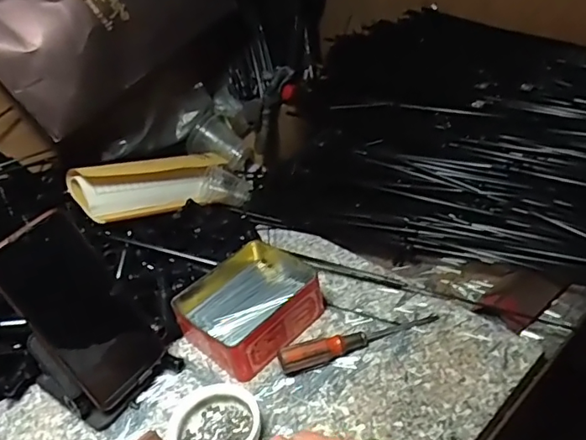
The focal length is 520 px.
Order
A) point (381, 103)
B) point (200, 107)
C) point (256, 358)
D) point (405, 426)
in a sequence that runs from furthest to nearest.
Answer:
point (200, 107), point (381, 103), point (256, 358), point (405, 426)

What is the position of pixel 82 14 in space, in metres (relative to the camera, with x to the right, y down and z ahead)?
(-0.234, -0.228, 0.578)

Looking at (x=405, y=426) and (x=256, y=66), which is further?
(x=256, y=66)

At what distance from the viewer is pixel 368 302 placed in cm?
53.1

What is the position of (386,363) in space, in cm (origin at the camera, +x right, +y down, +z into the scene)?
(8.3, 12.8, 46.7)

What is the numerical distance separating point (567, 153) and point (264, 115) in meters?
0.380

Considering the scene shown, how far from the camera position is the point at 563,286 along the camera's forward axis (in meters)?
0.535

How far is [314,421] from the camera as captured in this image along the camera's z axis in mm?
432

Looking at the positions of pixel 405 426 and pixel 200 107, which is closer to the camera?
pixel 405 426

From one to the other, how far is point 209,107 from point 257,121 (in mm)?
80

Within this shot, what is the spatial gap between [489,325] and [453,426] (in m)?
0.112

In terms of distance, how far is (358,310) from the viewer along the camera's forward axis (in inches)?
20.55

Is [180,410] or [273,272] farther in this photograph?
[273,272]

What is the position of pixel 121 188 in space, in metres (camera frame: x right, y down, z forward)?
(-0.207, -0.038, 0.624)

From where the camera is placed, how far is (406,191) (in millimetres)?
584

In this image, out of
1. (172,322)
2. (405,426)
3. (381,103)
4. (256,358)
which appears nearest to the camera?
(405,426)

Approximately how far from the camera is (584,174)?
1.700ft

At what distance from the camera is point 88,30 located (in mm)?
581

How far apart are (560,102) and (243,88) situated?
1.326 ft

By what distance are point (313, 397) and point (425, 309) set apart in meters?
0.143

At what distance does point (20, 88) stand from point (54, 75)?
3.8 centimetres

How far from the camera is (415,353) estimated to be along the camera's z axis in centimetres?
47.0

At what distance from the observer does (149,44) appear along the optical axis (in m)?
0.611
